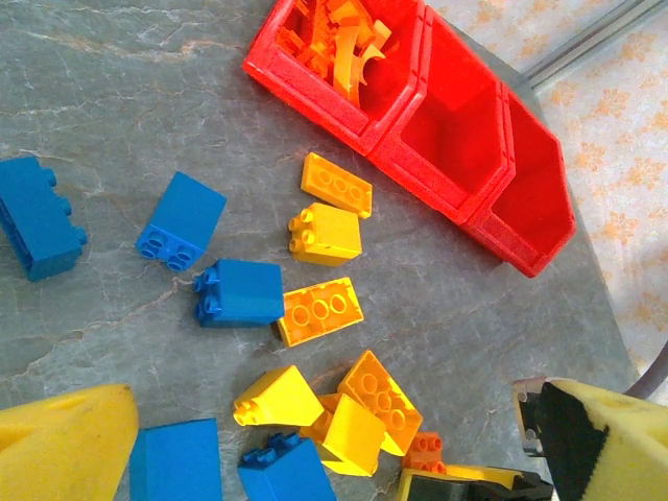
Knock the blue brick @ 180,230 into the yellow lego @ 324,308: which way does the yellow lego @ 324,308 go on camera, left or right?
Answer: right
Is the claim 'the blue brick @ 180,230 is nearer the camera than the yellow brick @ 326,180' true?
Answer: yes
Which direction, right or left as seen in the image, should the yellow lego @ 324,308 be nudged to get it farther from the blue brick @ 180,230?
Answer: right
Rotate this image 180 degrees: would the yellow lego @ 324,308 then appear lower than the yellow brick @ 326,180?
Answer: no
